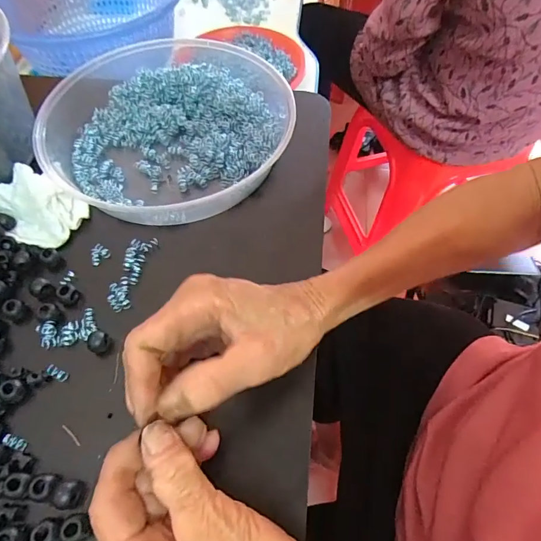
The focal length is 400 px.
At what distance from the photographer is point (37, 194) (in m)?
0.319

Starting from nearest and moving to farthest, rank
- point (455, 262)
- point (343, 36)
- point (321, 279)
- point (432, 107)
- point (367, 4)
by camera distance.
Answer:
1. point (321, 279)
2. point (455, 262)
3. point (432, 107)
4. point (343, 36)
5. point (367, 4)

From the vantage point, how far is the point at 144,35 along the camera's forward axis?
53.3cm

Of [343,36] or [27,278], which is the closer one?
[27,278]

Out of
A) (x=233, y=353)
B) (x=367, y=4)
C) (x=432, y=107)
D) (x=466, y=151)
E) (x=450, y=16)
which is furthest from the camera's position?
(x=367, y=4)

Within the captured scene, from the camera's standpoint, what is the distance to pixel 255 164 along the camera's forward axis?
1.194 ft

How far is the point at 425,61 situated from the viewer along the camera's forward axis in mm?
653

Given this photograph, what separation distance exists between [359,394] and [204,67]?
0.484 metres

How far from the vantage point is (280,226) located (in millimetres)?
352

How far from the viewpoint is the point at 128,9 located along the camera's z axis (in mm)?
708

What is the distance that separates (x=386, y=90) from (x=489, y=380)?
21.92 inches

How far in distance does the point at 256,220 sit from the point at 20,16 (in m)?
0.583

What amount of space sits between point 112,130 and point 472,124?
550mm

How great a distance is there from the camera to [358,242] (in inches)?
42.45

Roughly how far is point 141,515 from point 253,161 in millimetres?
283

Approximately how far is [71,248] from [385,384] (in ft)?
1.555

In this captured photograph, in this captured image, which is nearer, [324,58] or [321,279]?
[321,279]

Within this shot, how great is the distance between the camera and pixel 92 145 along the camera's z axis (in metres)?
0.387

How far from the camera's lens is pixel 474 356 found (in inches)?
15.64

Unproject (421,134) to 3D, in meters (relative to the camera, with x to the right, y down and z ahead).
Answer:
(0.274, -0.246, 0.720)

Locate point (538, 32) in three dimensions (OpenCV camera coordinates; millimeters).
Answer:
(317, -281, 468)

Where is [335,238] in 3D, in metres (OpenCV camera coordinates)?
(0.213, -0.106, 1.290)
